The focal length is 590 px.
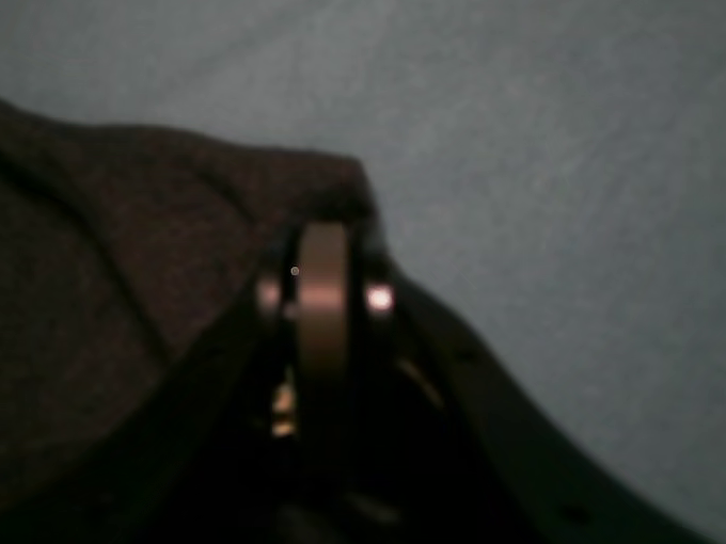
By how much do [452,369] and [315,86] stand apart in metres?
0.142

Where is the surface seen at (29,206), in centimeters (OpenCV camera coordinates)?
(-12.1, -2.4, 20.8)

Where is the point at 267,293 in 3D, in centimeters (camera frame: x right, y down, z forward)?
(-1.6, 0.4, 9.7)

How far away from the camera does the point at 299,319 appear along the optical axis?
0.096 metres

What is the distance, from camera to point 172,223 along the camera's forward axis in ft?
0.590

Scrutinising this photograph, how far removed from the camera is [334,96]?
196mm

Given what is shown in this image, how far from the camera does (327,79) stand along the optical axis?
198mm

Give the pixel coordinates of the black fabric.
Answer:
(32, 318)

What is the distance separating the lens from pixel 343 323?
0.311ft

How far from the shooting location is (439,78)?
184 mm

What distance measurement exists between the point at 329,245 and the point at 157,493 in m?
0.054

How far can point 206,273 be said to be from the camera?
172mm

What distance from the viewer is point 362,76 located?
194mm

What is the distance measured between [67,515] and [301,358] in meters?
0.046

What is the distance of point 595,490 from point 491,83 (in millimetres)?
140
